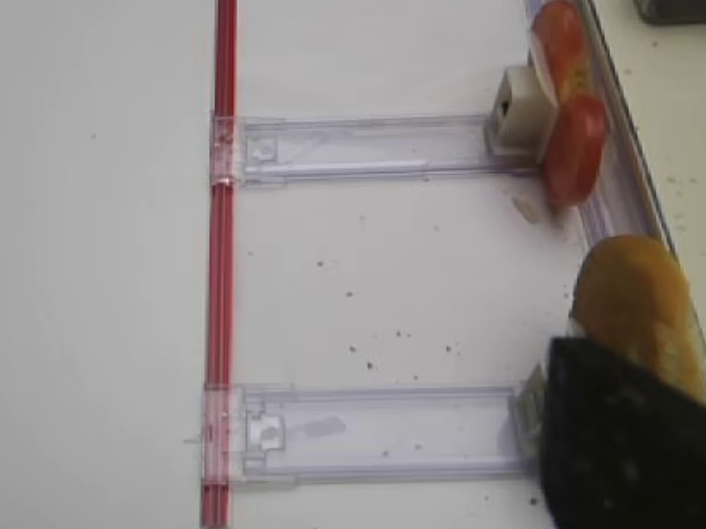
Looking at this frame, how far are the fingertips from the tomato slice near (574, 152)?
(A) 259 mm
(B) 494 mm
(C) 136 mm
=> A
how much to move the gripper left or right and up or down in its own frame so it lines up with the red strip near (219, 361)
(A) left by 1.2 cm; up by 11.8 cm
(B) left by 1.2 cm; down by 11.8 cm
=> B
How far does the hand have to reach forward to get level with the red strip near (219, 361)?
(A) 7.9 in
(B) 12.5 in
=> A
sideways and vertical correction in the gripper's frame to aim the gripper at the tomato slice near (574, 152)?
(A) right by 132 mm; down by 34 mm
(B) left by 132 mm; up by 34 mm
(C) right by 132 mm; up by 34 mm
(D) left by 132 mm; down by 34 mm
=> A
